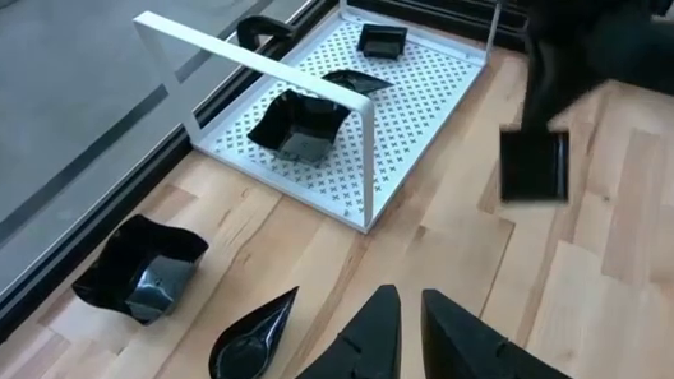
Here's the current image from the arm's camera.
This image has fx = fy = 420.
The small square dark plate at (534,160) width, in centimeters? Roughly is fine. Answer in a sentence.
The width across the small square dark plate at (534,160) works out to 5 centimeters.
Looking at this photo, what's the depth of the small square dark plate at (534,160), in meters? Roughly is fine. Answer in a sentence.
The depth of the small square dark plate at (534,160) is 0.33 meters.
